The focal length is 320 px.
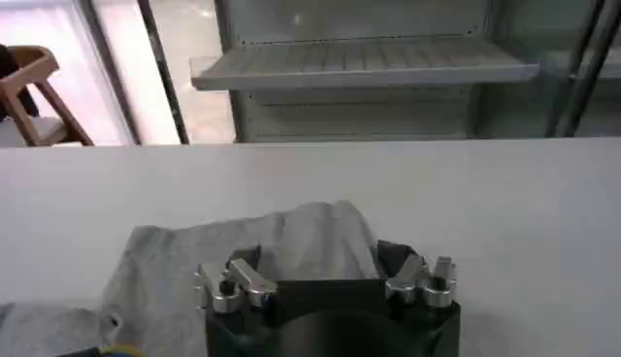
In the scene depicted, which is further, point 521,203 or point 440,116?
point 440,116

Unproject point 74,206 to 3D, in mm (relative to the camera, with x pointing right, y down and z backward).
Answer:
(-216, 19, -286)

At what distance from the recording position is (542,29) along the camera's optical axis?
79.4 cm

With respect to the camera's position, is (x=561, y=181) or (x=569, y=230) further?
(x=561, y=181)

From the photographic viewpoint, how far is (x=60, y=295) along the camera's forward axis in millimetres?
203

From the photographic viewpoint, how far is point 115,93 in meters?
1.584

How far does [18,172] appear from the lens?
347 mm

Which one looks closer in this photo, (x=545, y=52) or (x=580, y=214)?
(x=580, y=214)

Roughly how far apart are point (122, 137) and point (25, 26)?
0.621 metres

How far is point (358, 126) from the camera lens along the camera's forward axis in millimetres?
1268

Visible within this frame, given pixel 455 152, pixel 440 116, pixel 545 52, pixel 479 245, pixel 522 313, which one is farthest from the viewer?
pixel 440 116

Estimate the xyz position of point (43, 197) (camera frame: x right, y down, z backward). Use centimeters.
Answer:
(-25.7, 1.2, -30.1)

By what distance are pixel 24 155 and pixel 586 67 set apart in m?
1.000

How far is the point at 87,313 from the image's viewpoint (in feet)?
0.618

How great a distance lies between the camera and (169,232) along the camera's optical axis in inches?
9.77

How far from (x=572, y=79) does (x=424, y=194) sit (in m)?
0.687

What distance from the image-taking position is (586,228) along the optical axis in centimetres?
22.6

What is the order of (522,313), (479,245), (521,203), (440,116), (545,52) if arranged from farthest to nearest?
(440,116), (545,52), (521,203), (479,245), (522,313)

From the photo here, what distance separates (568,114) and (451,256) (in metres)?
0.750

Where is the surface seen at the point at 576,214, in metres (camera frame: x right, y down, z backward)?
(0.198, 0.023, -0.239)

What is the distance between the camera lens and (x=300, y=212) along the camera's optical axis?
0.840ft

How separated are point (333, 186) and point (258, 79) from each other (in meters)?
0.658

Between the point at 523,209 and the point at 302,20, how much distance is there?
41.87 inches
